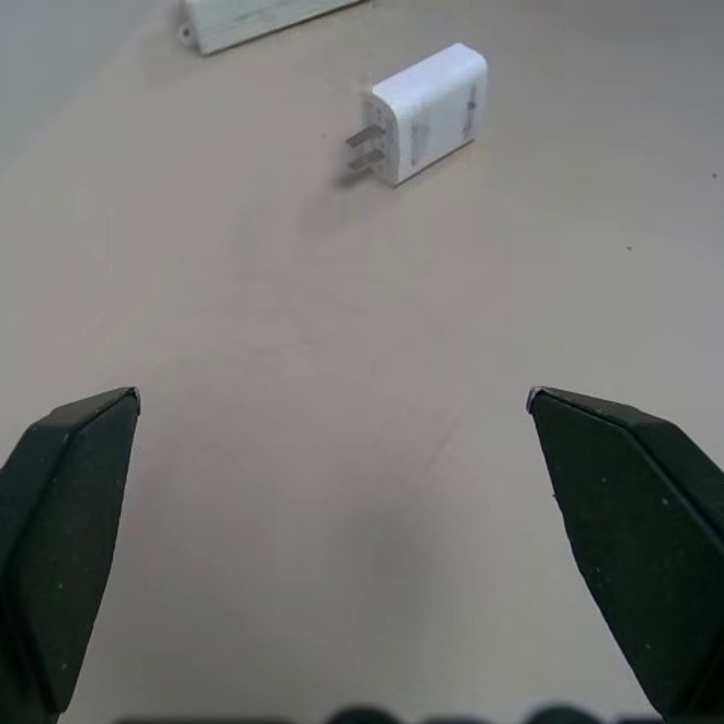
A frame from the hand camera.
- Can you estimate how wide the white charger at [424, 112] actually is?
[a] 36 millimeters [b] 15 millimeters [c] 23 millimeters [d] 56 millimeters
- [a] 36 millimeters
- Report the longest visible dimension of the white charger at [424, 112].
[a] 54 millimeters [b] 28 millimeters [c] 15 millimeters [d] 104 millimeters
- [a] 54 millimeters
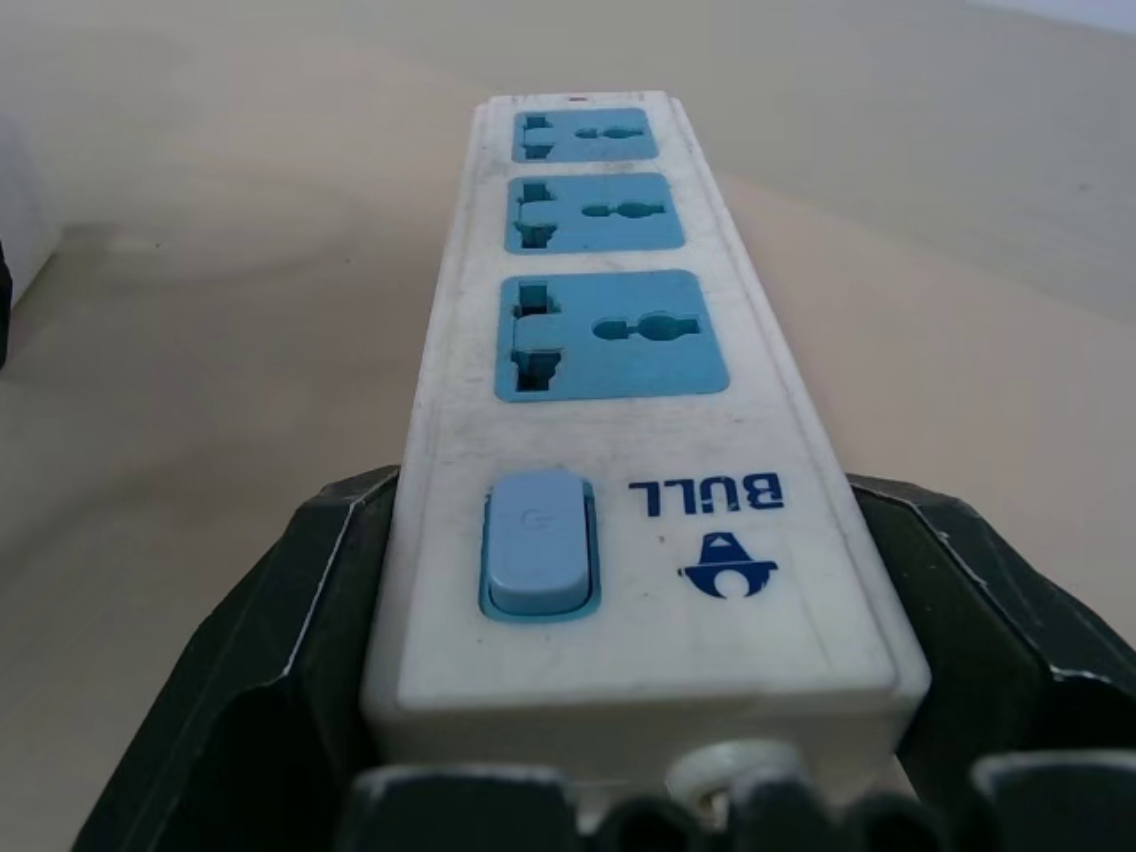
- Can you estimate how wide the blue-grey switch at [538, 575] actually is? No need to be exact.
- 10 millimeters.
